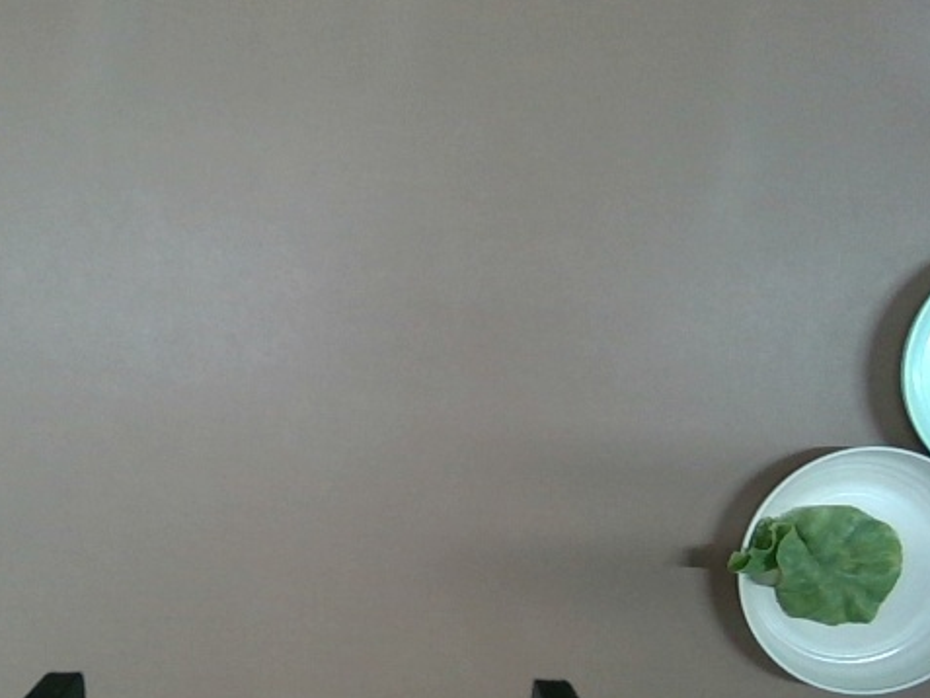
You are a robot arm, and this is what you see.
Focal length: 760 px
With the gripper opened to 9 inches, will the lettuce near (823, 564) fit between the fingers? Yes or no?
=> Yes
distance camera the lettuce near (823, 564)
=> The camera is 59.2 centimetres from the lettuce near (823, 564).
